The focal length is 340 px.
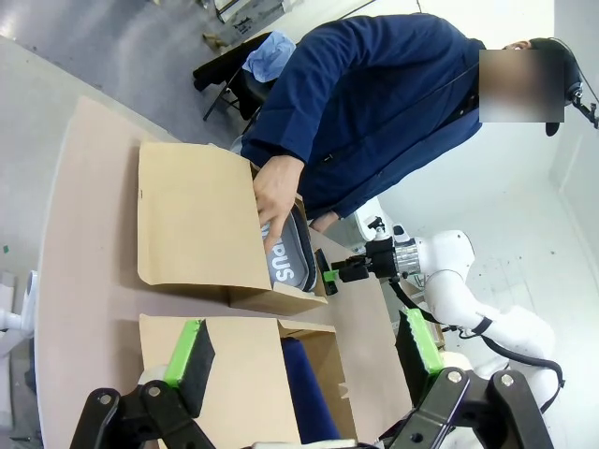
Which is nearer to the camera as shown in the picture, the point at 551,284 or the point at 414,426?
the point at 414,426

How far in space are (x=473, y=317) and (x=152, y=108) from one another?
5.917ft

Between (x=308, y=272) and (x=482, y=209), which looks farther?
(x=482, y=209)

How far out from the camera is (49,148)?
1.025m

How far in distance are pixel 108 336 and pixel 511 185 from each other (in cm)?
385.7

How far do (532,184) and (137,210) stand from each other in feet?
12.992

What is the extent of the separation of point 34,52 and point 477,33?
3090mm

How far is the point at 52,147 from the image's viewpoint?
1042mm

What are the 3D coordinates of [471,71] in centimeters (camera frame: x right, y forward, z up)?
(41.8, 69.2, 38.5)

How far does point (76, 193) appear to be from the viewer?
34.5 centimetres

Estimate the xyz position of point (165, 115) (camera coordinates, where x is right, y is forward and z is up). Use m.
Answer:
(-0.768, 1.764, 0.652)

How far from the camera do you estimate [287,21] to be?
2559 millimetres

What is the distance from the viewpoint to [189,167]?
1.545 ft

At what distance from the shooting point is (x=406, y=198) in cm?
337.6

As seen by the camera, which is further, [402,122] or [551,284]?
[551,284]

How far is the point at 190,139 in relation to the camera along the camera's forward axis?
1.895 meters

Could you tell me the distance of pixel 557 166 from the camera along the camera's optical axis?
2.920 meters

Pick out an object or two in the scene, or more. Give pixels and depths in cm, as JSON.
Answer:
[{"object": "pouch", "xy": [303, 398], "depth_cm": 43.5}]
